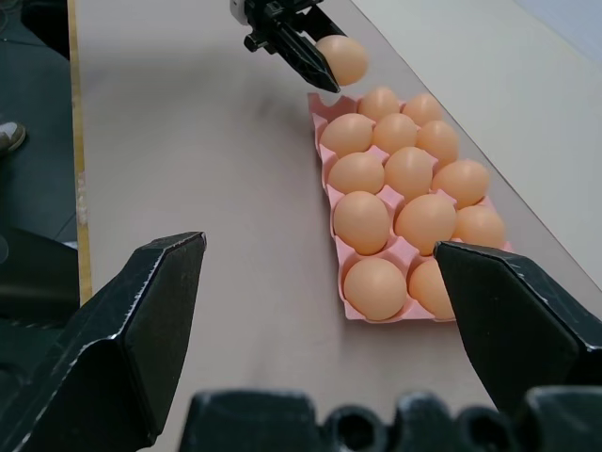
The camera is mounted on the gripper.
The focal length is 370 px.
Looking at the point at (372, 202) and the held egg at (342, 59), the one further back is the held egg at (342, 59).
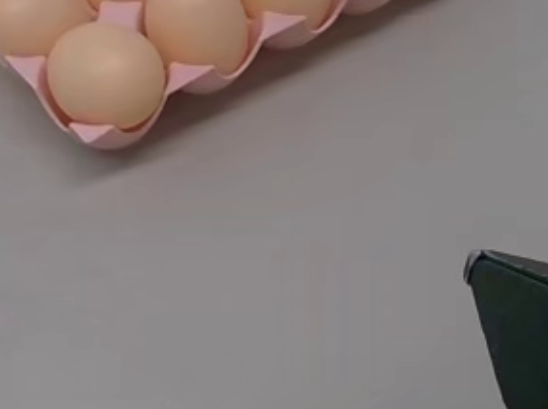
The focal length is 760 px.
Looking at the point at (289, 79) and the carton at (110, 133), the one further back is the point at (289, 79).
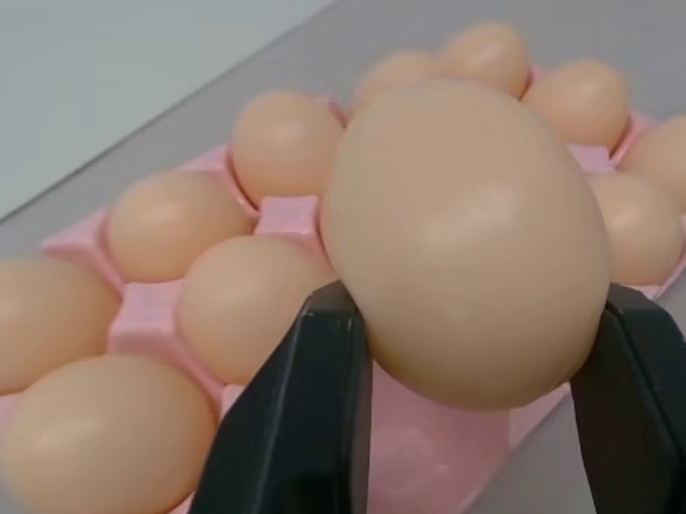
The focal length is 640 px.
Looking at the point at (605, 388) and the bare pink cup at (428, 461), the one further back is the bare pink cup at (428, 461).
